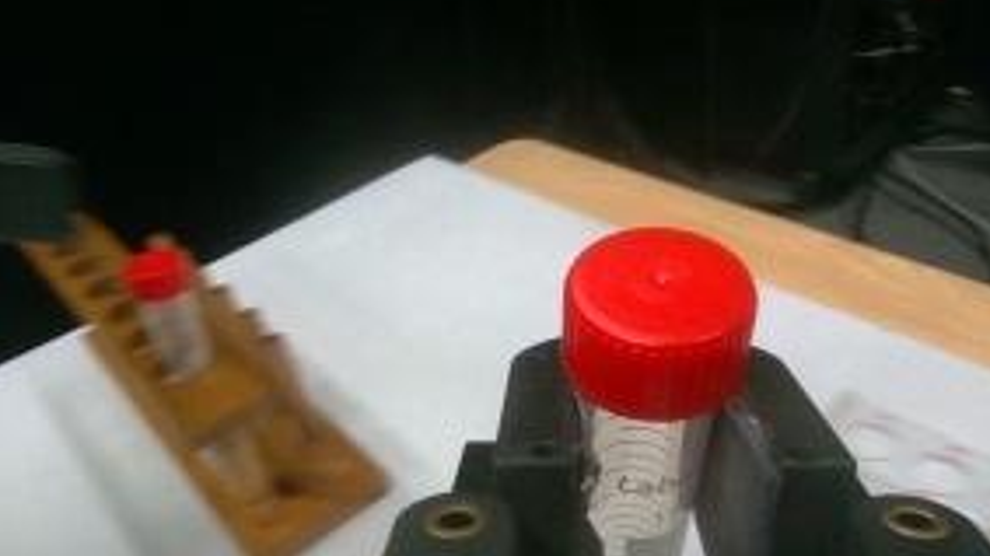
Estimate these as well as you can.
Can you see whether the red-capped test tube near [155, 267] or the red cap near [662, 291] is farther from the camera? Answer: The red-capped test tube
How long do you think the red-capped test tube near [155, 267] is, in inches? No need to be exact. Spell it out. Answer: Two inches
Compared to 0.42 inches, is the red-capped test tube near [155, 267] wider? Answer yes or no. Answer: Yes
